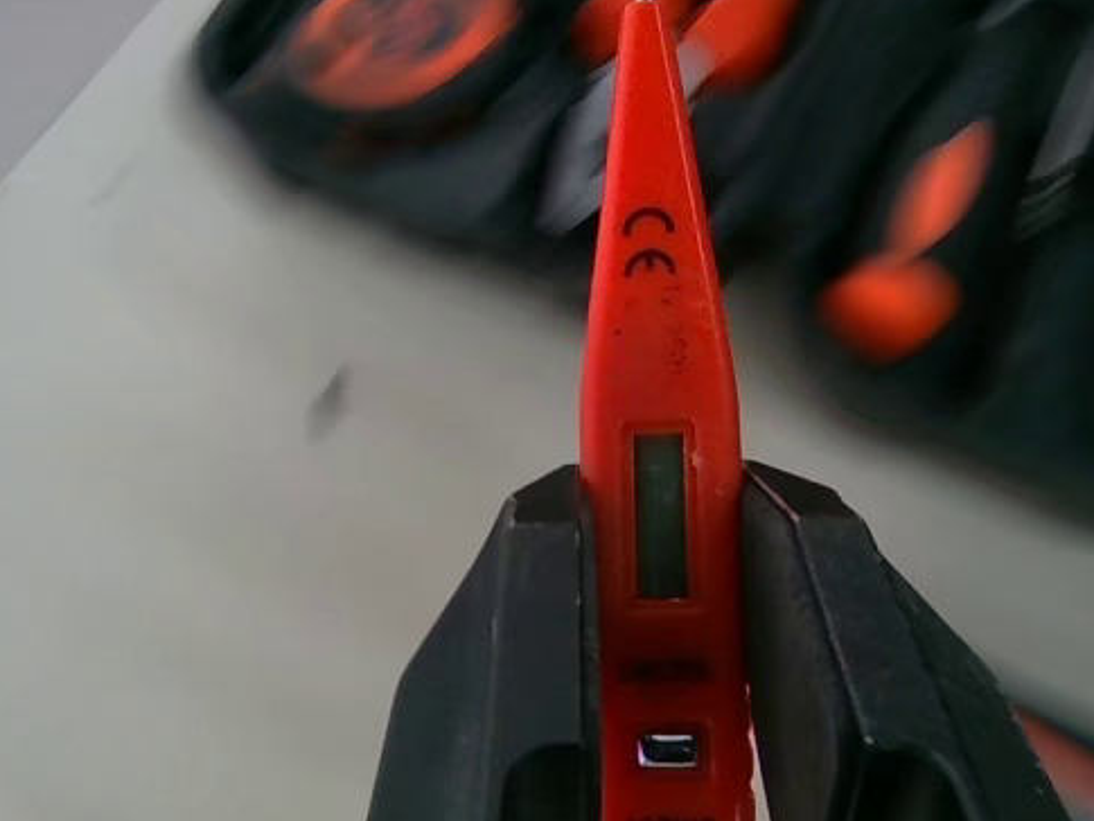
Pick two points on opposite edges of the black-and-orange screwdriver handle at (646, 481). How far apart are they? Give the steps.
Real size: about 1.6 cm
Edge pixels: (583, 484), (741, 479)
Size in the image = sqrt((741 - 583)^2 + (484 - 479)^2) = 158 px
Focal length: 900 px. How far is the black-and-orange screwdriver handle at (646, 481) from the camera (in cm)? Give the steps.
Distance = focal length * real size / size in the image = 900 * 1.6 / 158 = 9.1 cm
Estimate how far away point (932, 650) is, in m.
0.07
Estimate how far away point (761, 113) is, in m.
0.19
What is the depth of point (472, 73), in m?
0.20
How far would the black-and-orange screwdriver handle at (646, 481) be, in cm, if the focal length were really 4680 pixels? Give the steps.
Distance = focal length * real size / size in the image = 4680 * 1.6 / 158 = 47.4 cm
